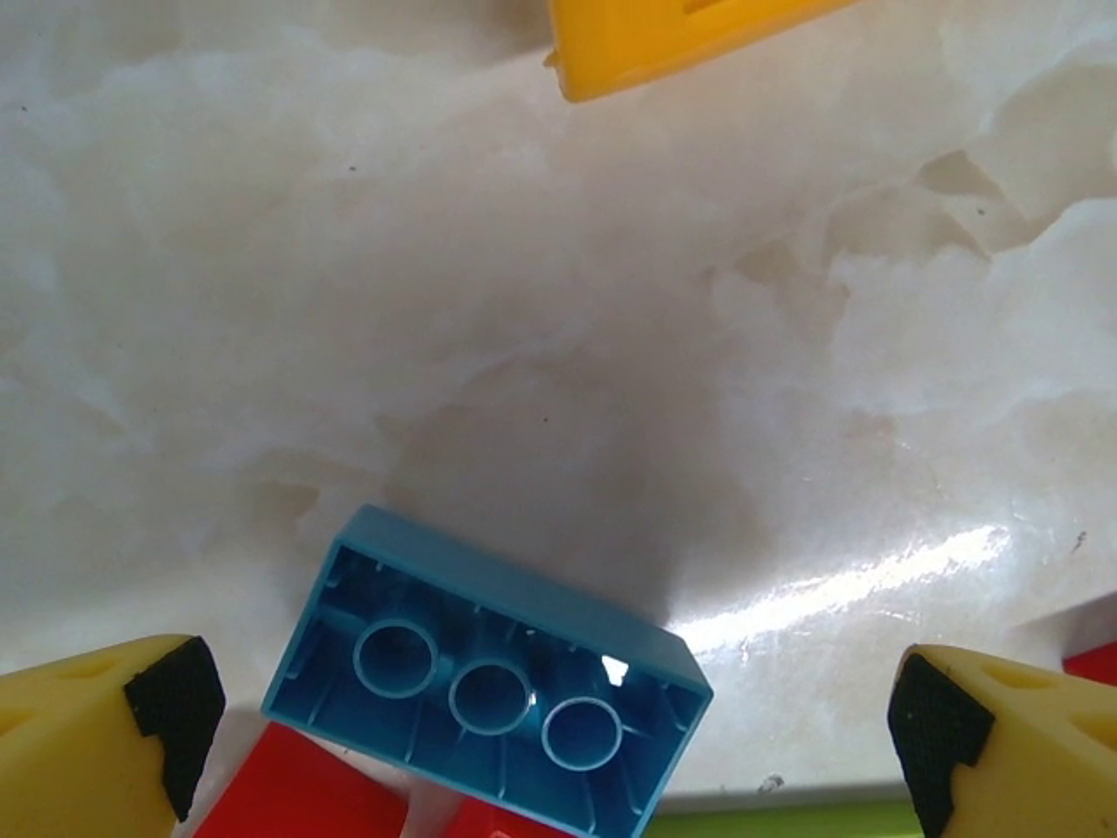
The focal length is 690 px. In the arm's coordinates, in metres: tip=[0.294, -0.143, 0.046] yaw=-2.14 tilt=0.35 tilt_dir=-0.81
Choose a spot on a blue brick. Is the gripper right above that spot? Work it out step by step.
Blue brick: pixel (491, 690)
Where the gripper would land: (544, 630)
Offset right in the image: about -0.009 m
Offset up in the image: about -0.010 m
Image right, in the arm's axes = (cos(yaw), sin(yaw)) = (cos(-2.14), sin(-2.14)) = (-0.539, -0.842)
Image up, in the arm's axes = (-sin(yaw), cos(yaw)) = (0.842, -0.539)
Move = offset right * image right + offset up * image up = -0.009 * (-0.539, -0.842) + (-0.010) * (0.842, -0.539) = (-0.004, 0.013) m
New position = tip + move = (0.294, -0.143) + (-0.004, 0.013) = (0.290, -0.130) m
Distance to move = sqrt((-0.004)^2 + 0.013^2) = 0.014 m
Lined up (within 0.02 m)? 0.014 < 0.02, so yes
